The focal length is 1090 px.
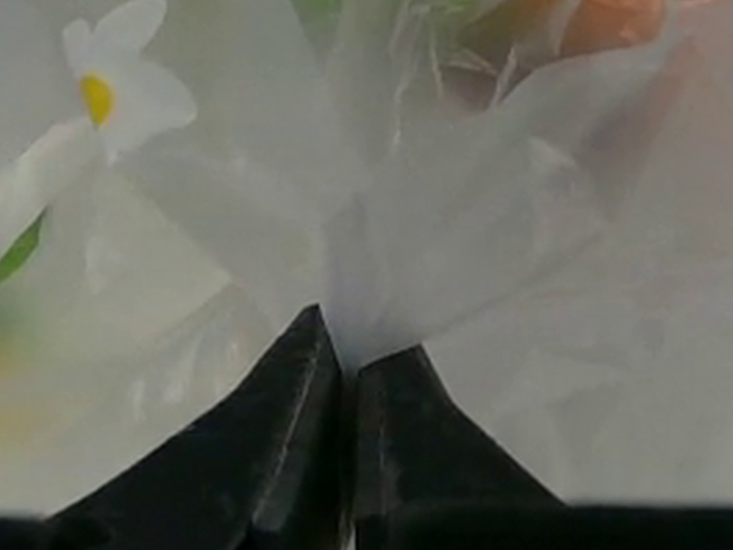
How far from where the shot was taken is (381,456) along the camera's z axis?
3.71 inches

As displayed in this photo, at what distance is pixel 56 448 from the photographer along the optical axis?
1.073 feet

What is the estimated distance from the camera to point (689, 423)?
1.098 feet

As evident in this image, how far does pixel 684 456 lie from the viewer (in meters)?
0.333

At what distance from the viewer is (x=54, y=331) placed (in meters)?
0.327

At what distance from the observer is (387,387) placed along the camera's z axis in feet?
0.369

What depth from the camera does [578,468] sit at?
32.2cm

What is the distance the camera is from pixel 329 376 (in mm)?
127

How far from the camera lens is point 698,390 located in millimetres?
336
